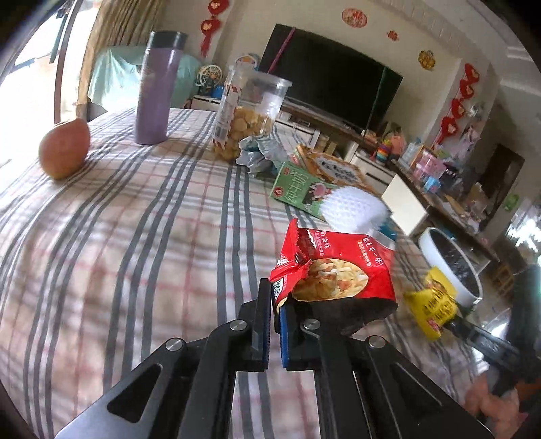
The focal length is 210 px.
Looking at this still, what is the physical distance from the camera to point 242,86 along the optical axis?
238 mm

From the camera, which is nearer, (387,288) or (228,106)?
(387,288)

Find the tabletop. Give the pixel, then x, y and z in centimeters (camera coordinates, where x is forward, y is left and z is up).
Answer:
(135, 236), at (15.1, 12.0, -0.5)

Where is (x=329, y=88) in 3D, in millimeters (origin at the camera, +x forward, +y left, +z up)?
(1423, -468, 1216)

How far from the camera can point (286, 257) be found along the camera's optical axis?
11.9 cm

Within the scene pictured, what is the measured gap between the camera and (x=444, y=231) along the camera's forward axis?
1.085 m

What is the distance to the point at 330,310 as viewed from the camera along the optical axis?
105 millimetres

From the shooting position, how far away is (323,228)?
0.820ft

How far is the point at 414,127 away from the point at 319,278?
7.541ft

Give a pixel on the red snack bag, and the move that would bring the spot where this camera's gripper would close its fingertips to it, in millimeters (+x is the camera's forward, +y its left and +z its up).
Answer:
(335, 270), offset (-17, -35, 13)

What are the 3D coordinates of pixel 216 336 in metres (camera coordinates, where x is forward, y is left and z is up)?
(0.069, 0.022, -0.040)

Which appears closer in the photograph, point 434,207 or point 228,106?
point 228,106

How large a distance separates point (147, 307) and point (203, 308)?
41mm

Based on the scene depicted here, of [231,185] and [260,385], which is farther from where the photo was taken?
[231,185]

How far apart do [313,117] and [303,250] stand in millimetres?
1708

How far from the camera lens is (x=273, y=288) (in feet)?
0.362

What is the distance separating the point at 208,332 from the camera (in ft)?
0.405

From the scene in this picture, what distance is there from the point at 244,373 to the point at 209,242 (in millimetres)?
114

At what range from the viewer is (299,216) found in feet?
0.836
